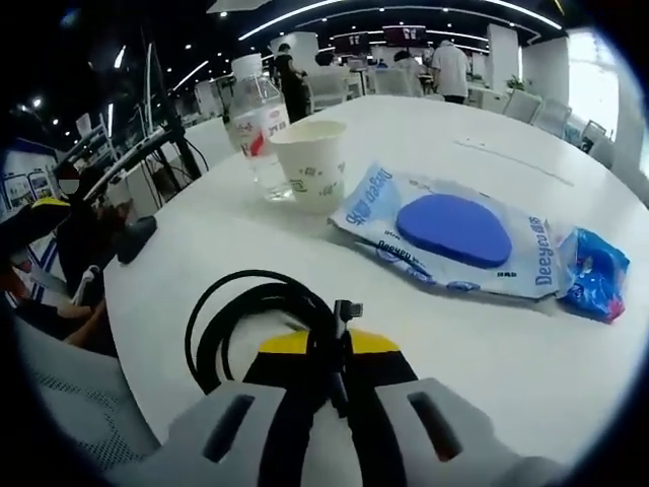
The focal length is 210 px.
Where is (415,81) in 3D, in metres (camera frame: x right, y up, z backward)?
(0.930, 1.694, -1.696)

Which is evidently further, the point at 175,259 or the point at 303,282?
the point at 175,259

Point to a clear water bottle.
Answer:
[255, 127]

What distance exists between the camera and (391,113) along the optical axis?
0.520 meters

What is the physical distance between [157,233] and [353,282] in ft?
1.038

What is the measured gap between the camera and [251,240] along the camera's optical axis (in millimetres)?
212

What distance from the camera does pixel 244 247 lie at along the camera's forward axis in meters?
0.207

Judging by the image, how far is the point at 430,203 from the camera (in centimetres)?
18.8

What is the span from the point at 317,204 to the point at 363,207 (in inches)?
1.86

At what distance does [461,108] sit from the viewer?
1.905ft

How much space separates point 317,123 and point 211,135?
1.851 m

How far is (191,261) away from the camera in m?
0.205

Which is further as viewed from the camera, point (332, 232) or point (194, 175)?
point (194, 175)

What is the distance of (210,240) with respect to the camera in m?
0.225

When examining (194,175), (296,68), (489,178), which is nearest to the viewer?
(489,178)

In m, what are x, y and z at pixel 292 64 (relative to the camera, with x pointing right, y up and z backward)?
(-0.568, 2.782, -2.526)

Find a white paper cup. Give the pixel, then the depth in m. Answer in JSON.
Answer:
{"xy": [310, 164], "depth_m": 0.180}

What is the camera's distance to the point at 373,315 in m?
0.136

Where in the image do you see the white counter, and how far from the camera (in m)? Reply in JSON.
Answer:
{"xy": [487, 334], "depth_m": 0.105}

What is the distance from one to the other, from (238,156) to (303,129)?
300mm

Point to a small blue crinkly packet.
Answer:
(590, 277)
